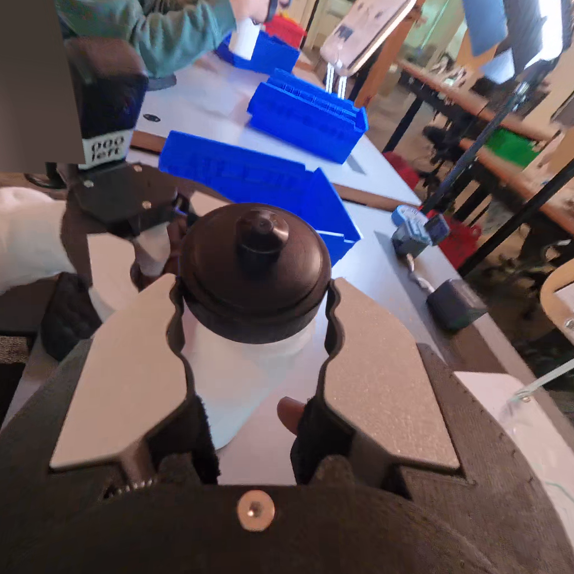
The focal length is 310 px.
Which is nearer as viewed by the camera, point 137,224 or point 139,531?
point 139,531

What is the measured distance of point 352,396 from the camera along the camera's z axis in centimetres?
7.6

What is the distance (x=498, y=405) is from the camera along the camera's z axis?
49.4 centimetres

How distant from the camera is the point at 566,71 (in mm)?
4487

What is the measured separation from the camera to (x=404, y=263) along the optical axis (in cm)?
69.5

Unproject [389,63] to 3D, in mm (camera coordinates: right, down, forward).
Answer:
(1335, -2996, 4461)

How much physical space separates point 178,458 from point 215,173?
0.55 m

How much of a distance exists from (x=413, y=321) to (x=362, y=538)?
21.85 inches

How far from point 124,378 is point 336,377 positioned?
0.05m

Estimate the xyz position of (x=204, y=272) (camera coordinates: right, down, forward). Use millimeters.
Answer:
(-32, -5, 116)

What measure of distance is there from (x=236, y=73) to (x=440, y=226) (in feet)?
2.99

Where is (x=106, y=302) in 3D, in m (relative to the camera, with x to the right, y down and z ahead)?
(-0.103, 0.009, 0.165)

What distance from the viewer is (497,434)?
0.07 metres

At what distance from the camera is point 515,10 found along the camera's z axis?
0.62 meters

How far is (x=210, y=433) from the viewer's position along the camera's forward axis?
24.1 centimetres

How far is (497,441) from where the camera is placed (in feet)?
0.23

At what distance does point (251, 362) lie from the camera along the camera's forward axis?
149mm

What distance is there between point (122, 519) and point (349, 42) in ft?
3.99

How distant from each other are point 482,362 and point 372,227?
0.35 m
